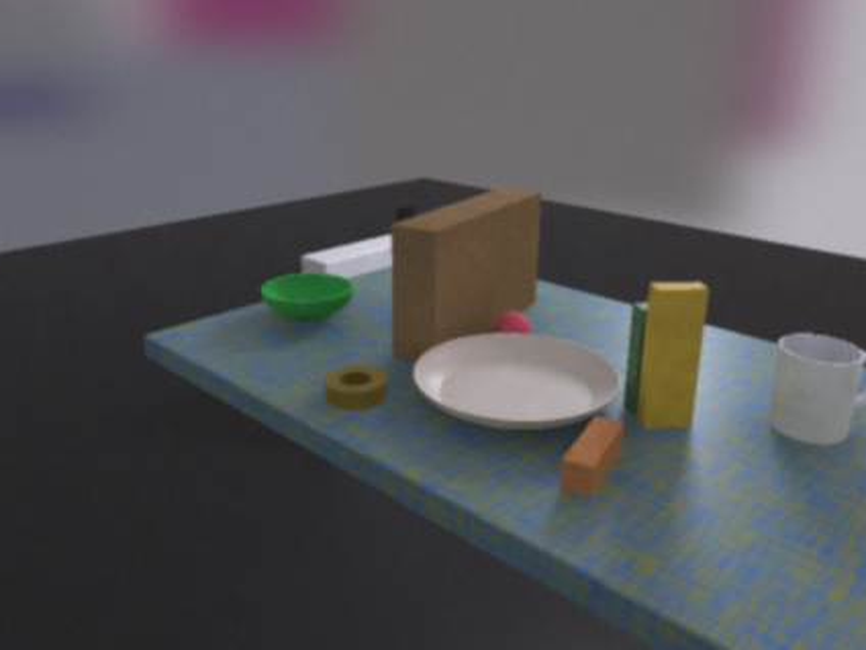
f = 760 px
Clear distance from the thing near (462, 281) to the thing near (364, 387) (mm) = 69
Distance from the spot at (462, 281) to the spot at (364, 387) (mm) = 180
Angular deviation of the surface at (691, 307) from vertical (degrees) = 0
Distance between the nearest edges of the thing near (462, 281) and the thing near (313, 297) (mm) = 110
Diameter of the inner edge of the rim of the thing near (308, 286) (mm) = 108
